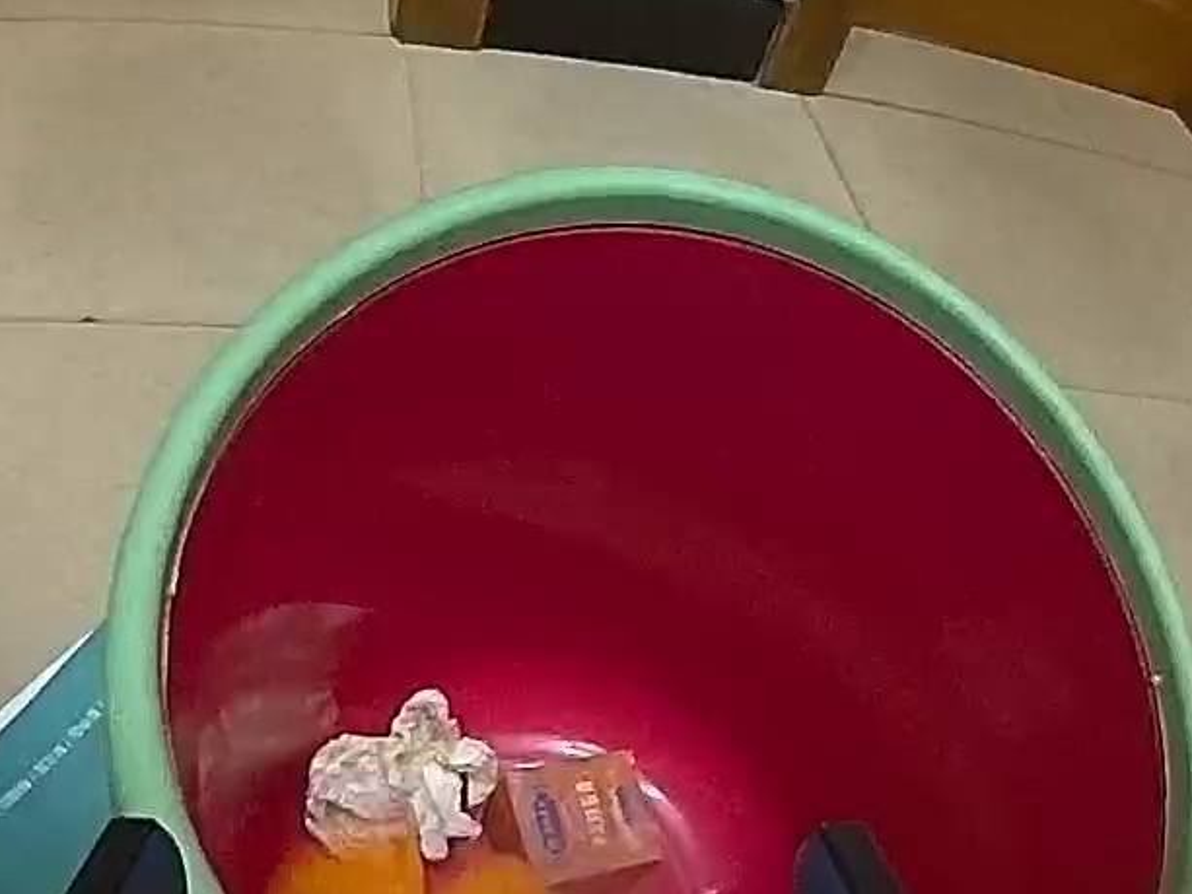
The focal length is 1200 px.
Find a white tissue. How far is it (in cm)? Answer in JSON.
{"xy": [420, 778], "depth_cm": 42.5}
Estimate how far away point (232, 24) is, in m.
1.247
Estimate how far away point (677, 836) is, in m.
0.449
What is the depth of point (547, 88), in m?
1.277
